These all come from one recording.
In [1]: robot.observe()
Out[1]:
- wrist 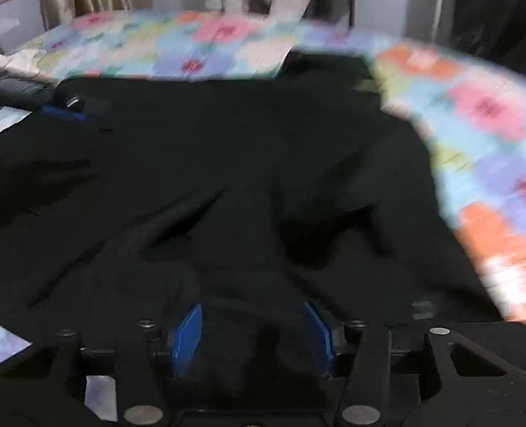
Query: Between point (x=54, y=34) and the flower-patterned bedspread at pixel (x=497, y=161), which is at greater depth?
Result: Point (x=54, y=34).
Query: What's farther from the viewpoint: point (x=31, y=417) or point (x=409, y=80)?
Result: Point (x=409, y=80).
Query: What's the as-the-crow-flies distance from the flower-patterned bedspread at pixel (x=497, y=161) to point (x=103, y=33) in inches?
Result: 38.1 in.
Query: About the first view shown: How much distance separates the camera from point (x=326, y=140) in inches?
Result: 13.4 in.
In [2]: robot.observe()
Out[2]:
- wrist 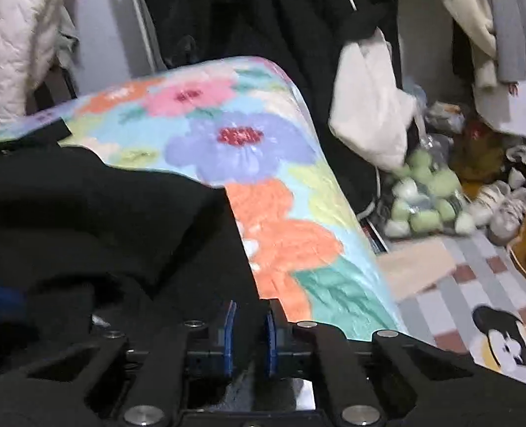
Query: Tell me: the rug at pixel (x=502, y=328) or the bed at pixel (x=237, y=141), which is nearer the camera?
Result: The bed.
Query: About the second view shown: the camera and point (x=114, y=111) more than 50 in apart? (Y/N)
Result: N.
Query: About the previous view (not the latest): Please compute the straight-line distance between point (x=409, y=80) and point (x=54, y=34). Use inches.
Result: 42.3 in.
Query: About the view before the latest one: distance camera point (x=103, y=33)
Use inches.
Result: 33.6 in.
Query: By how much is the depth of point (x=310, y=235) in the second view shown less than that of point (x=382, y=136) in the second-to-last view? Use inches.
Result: 3.6 in.
